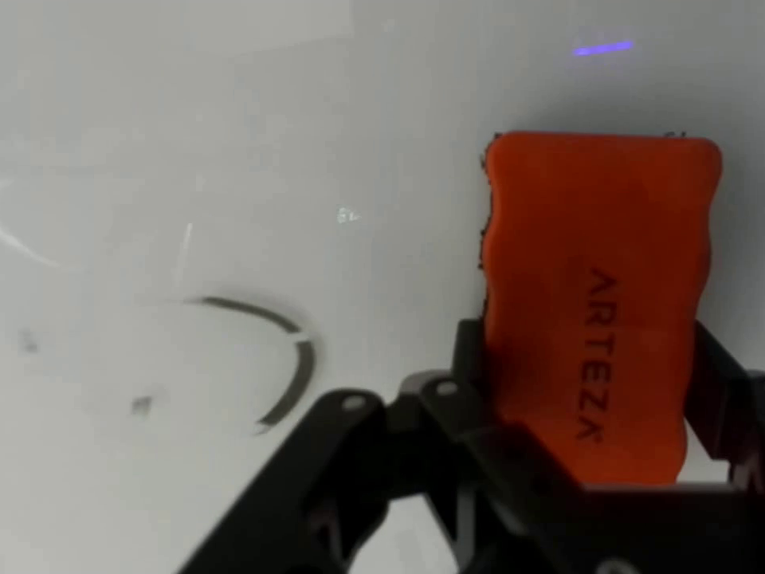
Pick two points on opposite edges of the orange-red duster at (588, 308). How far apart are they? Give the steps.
Physical size ≈ 5.0 cm
Edges: (486, 305), (695, 313)
Size in the image = sqrt((695 - 486)^2 + (313 - 305)^2) = 209 px
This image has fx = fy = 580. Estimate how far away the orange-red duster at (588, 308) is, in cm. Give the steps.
Distance = focal length * physical size / size in the image = 580 * 5.0 / 209 = 13.9 cm
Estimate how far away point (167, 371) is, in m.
0.158
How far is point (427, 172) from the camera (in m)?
0.155
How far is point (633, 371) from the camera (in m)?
0.143
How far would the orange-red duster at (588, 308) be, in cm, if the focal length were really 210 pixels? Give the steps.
Distance = focal length * physical size / size in the image = 210 * 5.0 / 209 = 5.0 cm
